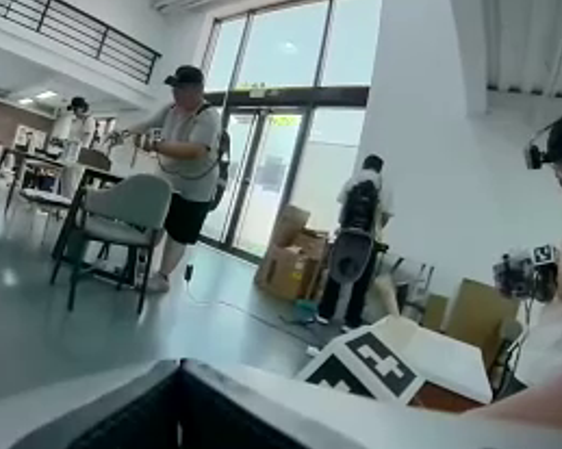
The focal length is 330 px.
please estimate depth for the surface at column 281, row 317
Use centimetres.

It's 267.7 centimetres away.

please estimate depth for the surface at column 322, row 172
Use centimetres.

It's 441.8 centimetres away.

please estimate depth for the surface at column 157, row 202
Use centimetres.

It's 155.4 centimetres away.

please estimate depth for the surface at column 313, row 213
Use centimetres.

It's 440.5 centimetres away.

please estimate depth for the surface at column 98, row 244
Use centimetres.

It's 257.4 centimetres away.

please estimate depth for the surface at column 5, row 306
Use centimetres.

It's 114.3 centimetres away.

